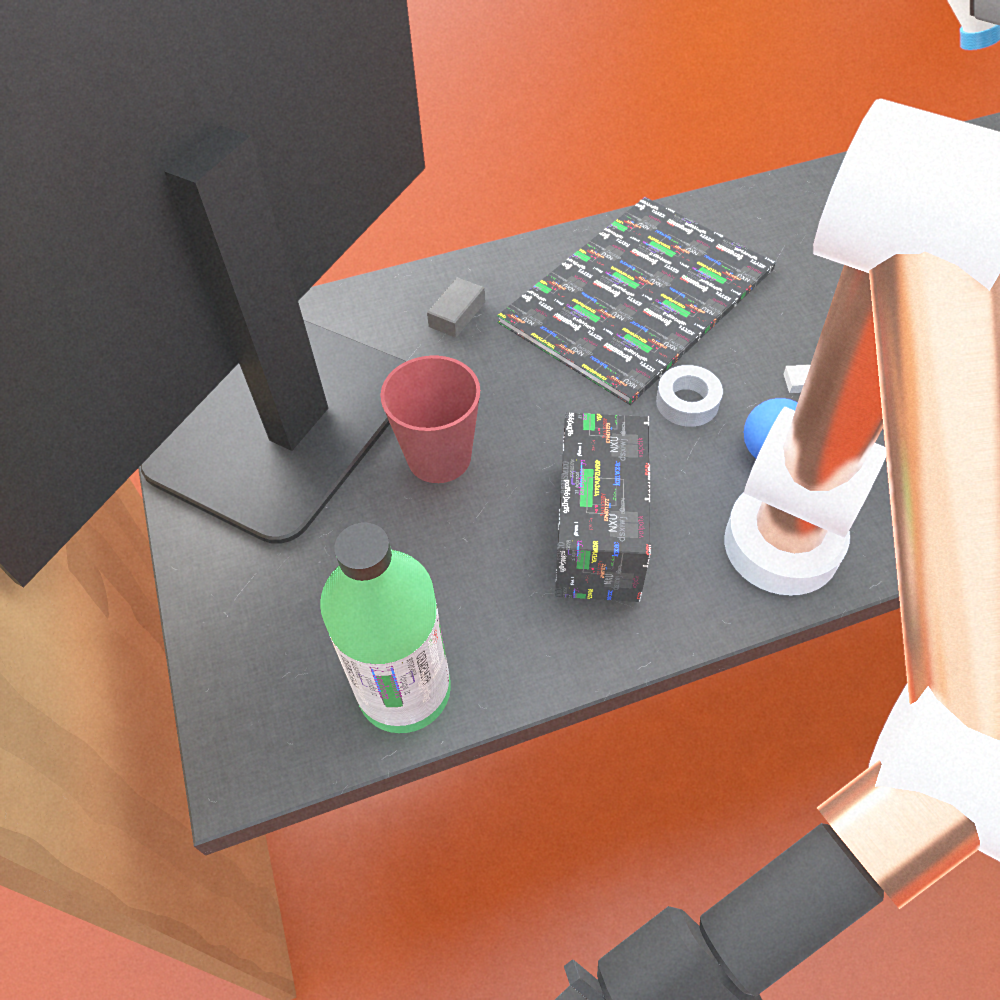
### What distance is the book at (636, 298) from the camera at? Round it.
around 86 cm

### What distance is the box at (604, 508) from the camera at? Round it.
around 65 cm

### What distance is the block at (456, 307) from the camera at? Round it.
around 85 cm

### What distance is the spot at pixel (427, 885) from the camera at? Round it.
around 116 cm

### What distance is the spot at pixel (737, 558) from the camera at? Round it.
around 69 cm

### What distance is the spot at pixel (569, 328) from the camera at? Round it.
around 84 cm

